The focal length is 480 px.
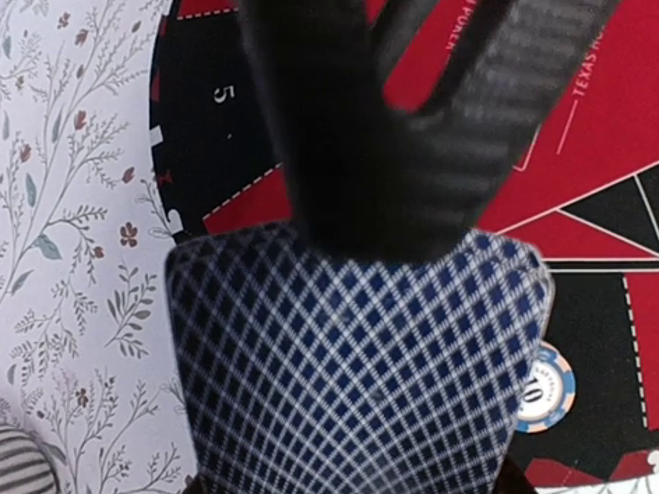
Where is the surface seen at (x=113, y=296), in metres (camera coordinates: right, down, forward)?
(-0.142, 0.034, 0.293)

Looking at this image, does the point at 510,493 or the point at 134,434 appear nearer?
the point at 510,493

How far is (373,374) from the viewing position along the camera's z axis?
0.201 ft

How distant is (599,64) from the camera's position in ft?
0.633

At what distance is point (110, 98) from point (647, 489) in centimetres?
40.3

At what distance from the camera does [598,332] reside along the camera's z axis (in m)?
0.192

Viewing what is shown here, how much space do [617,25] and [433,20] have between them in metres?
0.097

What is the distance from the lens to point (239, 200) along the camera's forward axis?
25.8 cm

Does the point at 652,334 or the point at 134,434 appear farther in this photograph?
the point at 134,434

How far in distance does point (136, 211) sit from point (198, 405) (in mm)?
251

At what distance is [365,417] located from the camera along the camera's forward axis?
0.064m

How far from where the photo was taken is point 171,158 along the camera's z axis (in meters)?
0.276

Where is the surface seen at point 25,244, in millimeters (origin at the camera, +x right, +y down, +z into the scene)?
(-245, 2, 332)

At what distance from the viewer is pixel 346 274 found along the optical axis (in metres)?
0.057

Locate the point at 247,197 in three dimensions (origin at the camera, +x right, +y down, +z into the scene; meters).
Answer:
(-0.045, -0.027, 0.256)

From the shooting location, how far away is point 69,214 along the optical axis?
0.312 meters

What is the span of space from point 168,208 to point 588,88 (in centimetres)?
24.1

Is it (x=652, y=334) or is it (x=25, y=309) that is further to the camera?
(x=25, y=309)

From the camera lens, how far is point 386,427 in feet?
0.211

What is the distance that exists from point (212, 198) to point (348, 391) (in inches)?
8.61

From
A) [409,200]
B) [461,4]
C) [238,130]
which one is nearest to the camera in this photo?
[409,200]

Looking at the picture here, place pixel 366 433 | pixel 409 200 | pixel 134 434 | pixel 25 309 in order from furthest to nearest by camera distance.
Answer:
pixel 25 309 > pixel 134 434 > pixel 366 433 > pixel 409 200

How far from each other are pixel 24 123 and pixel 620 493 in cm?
48.9
